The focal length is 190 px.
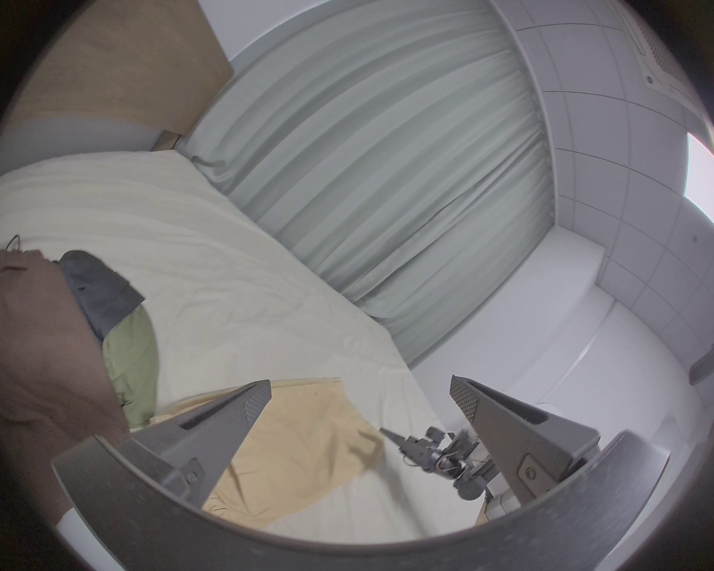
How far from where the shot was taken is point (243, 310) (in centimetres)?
43.8

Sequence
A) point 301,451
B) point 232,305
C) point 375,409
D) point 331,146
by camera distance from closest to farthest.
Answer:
point 301,451 < point 232,305 < point 375,409 < point 331,146

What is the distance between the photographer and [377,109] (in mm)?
818

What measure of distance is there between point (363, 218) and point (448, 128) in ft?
2.777

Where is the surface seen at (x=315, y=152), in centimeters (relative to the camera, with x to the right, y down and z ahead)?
(-22.0, -70.3, 88.4)

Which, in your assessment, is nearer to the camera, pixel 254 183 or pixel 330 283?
pixel 254 183

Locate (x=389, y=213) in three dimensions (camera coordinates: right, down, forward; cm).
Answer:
(20.7, -46.7, 118.6)

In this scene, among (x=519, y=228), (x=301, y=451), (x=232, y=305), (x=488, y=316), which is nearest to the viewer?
(x=301, y=451)

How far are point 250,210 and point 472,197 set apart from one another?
1.499 m

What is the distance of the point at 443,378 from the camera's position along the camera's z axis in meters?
1.938

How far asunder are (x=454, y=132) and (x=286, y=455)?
5.462ft

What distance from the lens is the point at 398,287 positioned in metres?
1.518

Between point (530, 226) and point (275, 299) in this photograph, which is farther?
point (530, 226)

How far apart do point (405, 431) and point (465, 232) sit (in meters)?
1.451

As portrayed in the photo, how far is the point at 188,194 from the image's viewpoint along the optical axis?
0.515 m

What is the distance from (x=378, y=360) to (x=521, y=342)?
5.821ft

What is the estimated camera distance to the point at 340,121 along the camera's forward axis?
83.1 cm

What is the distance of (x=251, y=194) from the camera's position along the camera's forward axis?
0.904 meters

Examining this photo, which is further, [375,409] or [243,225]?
[243,225]

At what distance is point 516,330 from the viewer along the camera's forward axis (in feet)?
5.571

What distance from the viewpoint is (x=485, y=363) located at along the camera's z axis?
176.2 cm

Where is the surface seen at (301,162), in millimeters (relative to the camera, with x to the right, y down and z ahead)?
(-294, -654, 895)

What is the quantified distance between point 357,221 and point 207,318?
99.9 cm
